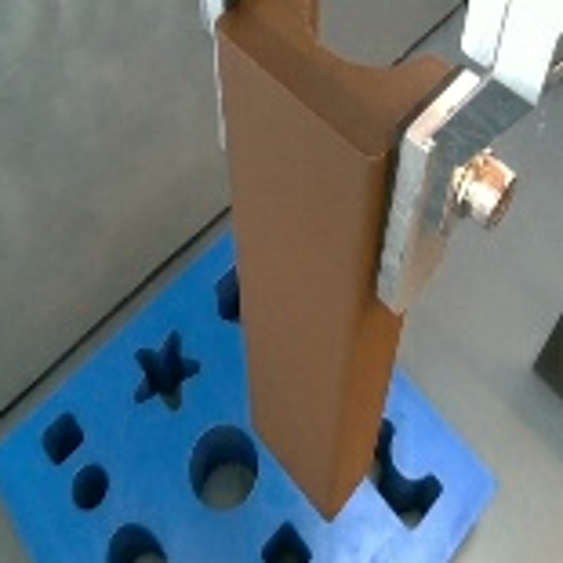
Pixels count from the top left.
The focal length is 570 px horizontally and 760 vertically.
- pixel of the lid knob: Not in frame
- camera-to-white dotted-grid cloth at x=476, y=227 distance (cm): Not in frame
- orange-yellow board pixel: Not found
